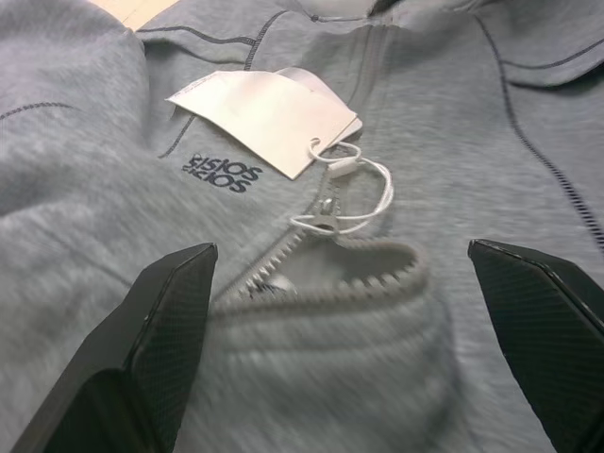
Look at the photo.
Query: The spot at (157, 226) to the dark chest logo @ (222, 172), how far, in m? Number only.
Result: 0.048
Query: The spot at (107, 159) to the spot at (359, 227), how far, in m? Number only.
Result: 0.083
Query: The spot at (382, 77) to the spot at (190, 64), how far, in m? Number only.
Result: 0.107
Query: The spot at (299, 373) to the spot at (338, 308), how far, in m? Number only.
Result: 0.018
